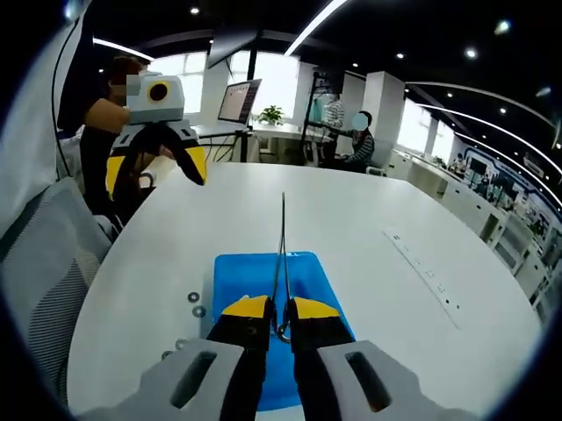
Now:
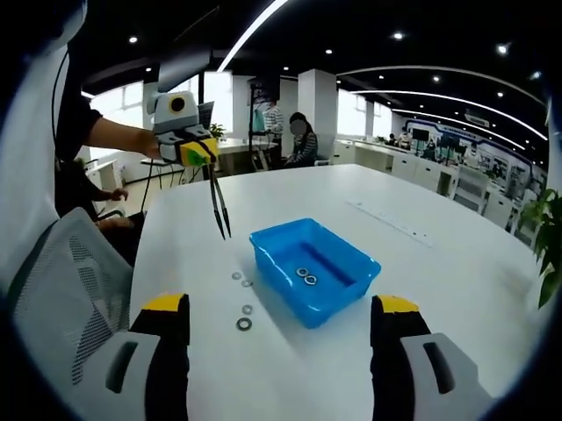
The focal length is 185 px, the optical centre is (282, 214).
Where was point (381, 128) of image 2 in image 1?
[441, 149]
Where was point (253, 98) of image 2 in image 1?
[314, 87]
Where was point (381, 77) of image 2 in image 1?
[449, 95]
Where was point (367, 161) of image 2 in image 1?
[420, 180]
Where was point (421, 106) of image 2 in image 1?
[484, 136]
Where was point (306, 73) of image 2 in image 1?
[375, 74]
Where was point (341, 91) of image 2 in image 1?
[407, 101]
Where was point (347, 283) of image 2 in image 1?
hidden
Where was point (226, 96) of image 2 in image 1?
[291, 80]
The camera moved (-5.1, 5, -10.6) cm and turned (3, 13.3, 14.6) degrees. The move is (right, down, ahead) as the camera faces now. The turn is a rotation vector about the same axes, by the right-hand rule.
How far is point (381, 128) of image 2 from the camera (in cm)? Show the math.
Match in image 1: (441, 149)
Lens distortion: too large to triangulate
Depth ≈ 551.3 cm
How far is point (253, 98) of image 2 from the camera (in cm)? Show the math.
Match in image 1: (314, 87)
Lens distortion: too large to triangulate
Depth ≈ 172.8 cm
